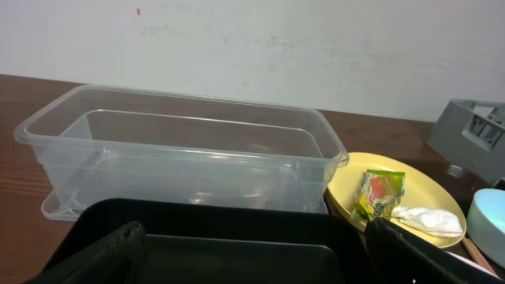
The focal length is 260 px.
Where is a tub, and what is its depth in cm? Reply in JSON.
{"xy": [181, 150], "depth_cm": 23.4}
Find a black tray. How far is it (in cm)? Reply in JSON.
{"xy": [229, 229], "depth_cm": 27.4}
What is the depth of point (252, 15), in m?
0.510
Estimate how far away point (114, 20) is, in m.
0.506
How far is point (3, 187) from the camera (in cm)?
29.8
